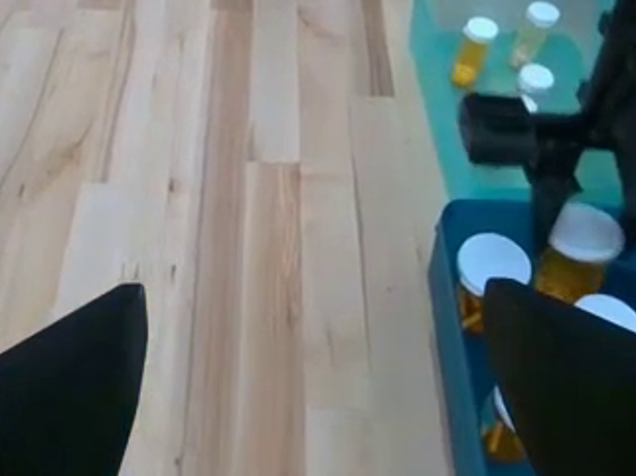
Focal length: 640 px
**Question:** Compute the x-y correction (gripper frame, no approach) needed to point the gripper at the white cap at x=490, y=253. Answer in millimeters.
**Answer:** Shift 141 millimeters right and 119 millimeters down.

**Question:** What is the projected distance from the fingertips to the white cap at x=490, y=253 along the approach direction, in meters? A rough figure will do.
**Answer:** Something like 0.28 meters.

